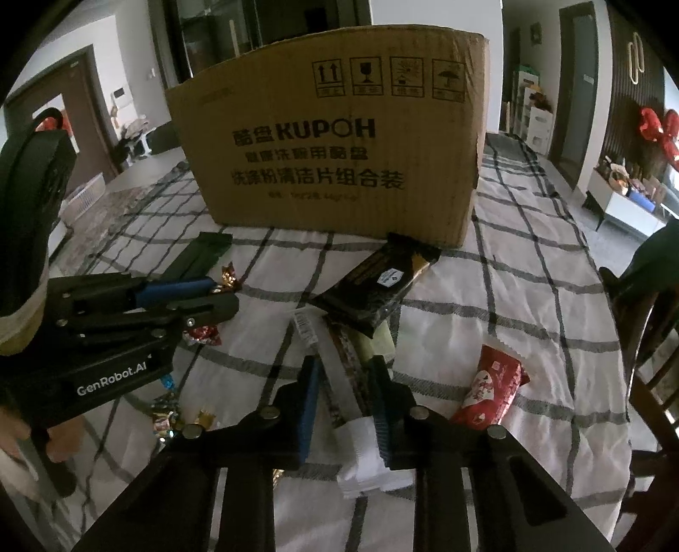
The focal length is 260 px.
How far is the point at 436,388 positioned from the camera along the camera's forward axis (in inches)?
4.68

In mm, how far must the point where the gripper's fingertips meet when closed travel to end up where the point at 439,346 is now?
52

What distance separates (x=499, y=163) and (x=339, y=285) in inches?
12.47

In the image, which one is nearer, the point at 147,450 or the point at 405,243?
the point at 147,450

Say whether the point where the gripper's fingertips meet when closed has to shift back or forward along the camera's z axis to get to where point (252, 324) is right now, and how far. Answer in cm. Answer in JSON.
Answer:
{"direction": "forward", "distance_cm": 2.9}

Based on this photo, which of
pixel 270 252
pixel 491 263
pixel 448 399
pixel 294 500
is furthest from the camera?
pixel 270 252

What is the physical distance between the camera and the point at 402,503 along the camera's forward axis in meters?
0.085

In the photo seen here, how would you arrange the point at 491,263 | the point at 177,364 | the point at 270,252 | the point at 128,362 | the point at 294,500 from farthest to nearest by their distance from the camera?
the point at 270,252, the point at 491,263, the point at 177,364, the point at 294,500, the point at 128,362

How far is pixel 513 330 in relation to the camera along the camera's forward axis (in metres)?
0.131

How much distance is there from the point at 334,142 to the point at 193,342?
0.155 metres

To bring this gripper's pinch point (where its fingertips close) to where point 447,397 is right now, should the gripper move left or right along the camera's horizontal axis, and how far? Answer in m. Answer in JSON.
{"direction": "right", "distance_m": 0.050}

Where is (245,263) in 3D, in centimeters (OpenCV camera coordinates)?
(-7.8, -2.3, 19.7)

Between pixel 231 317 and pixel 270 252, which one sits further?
pixel 270 252

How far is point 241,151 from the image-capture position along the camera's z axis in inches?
6.35

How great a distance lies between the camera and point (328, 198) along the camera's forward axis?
0.178 meters

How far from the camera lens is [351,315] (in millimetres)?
136

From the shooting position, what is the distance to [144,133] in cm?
136.2

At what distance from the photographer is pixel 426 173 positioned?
0.139 meters

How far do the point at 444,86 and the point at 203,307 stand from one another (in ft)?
0.566

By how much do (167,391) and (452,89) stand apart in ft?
0.776

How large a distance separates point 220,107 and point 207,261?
0.123 metres

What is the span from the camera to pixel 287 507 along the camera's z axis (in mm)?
87

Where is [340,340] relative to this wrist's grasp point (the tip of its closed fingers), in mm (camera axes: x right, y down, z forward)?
(-3, -12, 3)

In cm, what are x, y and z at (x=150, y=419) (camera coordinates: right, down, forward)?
(-12.1, 7.9, 11.6)

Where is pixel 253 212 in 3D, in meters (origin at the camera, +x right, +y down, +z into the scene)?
(-0.078, -0.069, 0.211)

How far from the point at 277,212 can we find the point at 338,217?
0.052 m
